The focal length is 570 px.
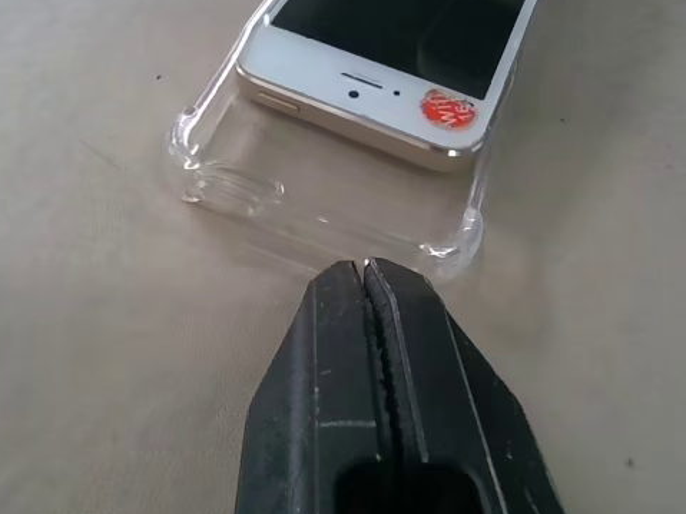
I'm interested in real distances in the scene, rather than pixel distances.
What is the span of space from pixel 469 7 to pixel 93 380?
10.9 cm

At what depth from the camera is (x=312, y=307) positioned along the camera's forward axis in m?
0.08

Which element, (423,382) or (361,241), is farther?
(361,241)

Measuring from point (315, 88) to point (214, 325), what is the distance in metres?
0.05

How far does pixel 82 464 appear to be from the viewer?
3.26 inches

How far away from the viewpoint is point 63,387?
0.289 ft

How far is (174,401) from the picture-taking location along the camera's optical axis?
0.294ft

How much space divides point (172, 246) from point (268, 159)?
27 millimetres

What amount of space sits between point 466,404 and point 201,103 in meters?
0.09

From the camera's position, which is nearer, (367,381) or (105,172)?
(367,381)

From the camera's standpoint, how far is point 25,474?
0.08m

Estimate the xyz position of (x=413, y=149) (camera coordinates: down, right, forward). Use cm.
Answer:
(-2.1, 1.4, 11.2)

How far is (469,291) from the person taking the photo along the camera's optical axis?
0.11 m

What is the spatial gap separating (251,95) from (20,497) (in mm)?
83

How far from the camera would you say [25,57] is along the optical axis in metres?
0.12

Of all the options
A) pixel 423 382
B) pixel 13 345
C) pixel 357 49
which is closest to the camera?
pixel 423 382

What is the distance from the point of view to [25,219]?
10.2cm

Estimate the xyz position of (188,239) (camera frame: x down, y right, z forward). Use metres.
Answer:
(-0.003, -0.029, 0.106)

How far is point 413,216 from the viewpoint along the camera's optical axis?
115 mm

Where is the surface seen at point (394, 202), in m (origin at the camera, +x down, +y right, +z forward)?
(-0.011, 0.010, 0.116)

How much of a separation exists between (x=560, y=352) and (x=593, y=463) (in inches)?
0.76

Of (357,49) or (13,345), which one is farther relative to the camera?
(357,49)

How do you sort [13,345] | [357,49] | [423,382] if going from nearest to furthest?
1. [423,382]
2. [13,345]
3. [357,49]
